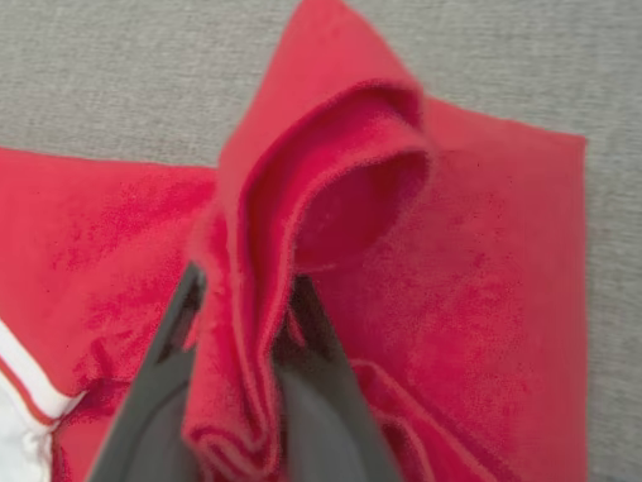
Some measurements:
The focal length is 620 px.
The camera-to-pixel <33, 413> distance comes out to 20 cm.
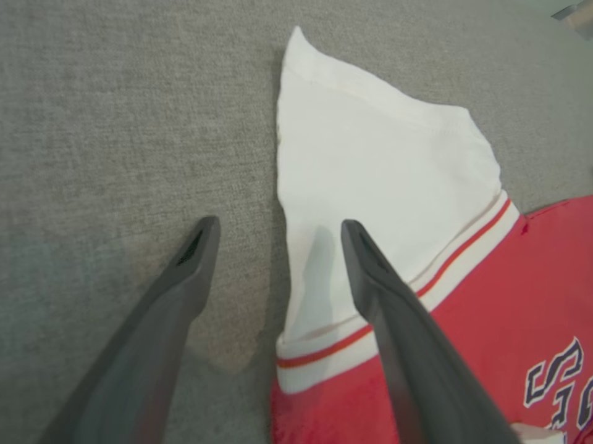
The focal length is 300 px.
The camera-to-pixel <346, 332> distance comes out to 11 cm.
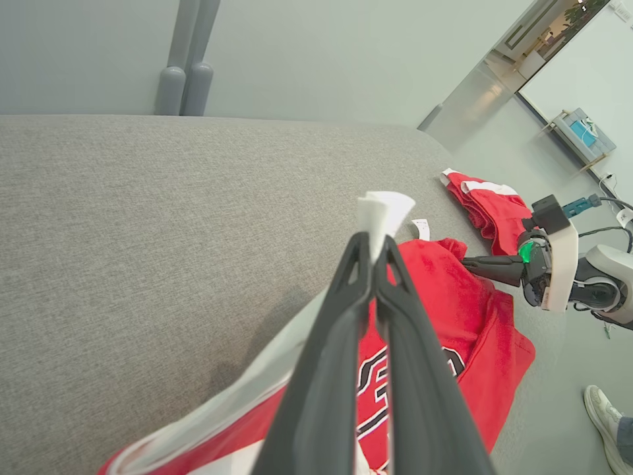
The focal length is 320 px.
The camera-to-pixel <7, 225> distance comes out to 20 cm.
